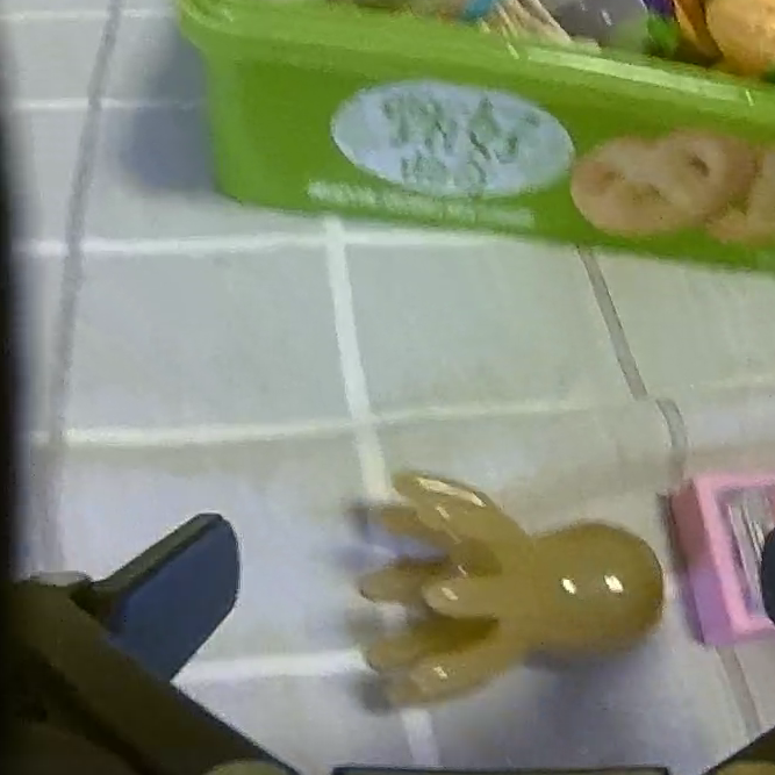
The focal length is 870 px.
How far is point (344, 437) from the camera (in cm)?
19.4
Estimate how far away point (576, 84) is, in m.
0.192
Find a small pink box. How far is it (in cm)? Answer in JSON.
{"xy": [739, 528], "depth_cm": 18.6}
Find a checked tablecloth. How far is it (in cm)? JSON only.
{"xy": [186, 344], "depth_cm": 20.0}
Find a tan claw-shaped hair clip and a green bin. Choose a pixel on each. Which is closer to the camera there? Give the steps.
Tan claw-shaped hair clip: at (514, 588), depth ~ 15.5 cm
Green bin: at (611, 170), depth ~ 22.4 cm
Compare the depths: 15.5 < 22.4
Closer: tan claw-shaped hair clip
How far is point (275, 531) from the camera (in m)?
0.177
